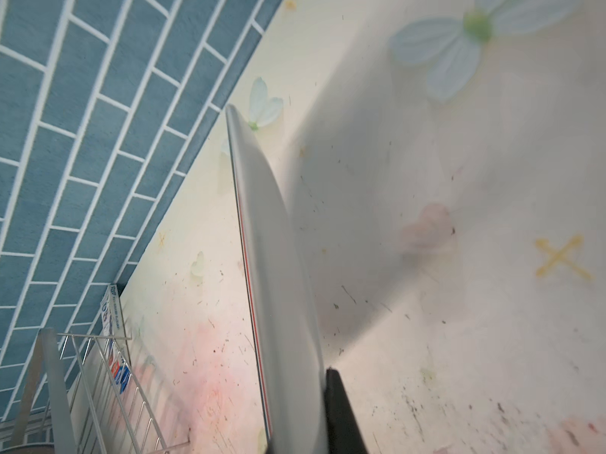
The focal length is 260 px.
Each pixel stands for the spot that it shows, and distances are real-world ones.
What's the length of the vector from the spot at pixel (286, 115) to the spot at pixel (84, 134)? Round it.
About 29 cm

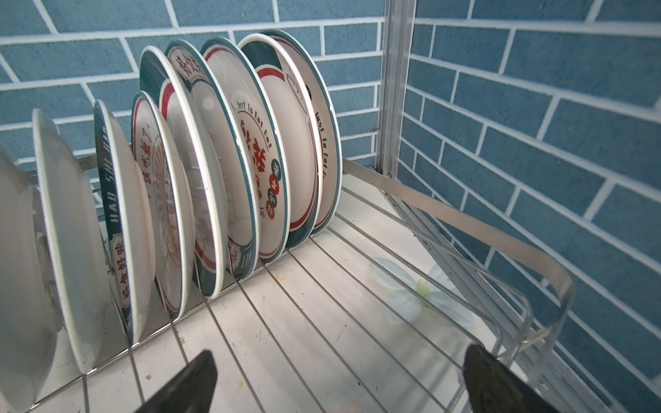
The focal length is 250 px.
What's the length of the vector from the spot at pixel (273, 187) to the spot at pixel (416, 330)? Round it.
About 18 cm

